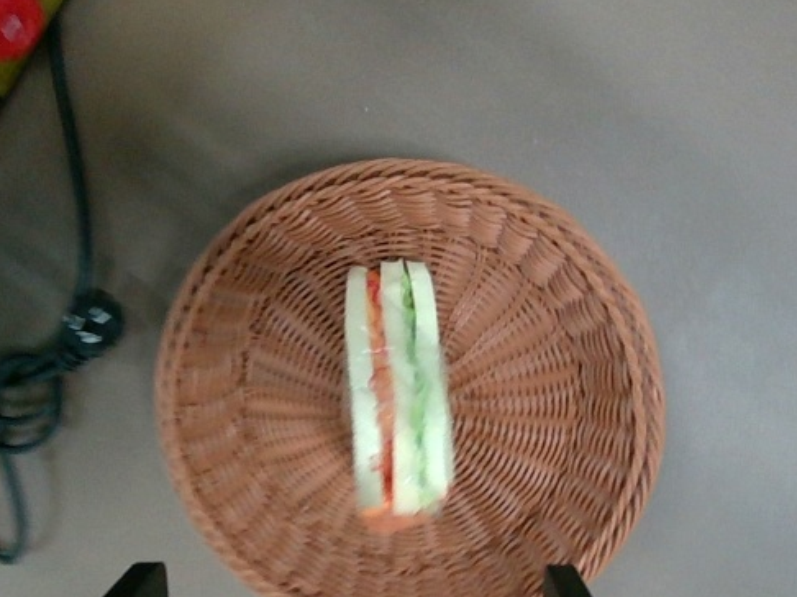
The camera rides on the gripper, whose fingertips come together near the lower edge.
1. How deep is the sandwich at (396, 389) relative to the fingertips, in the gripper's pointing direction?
about 161 mm
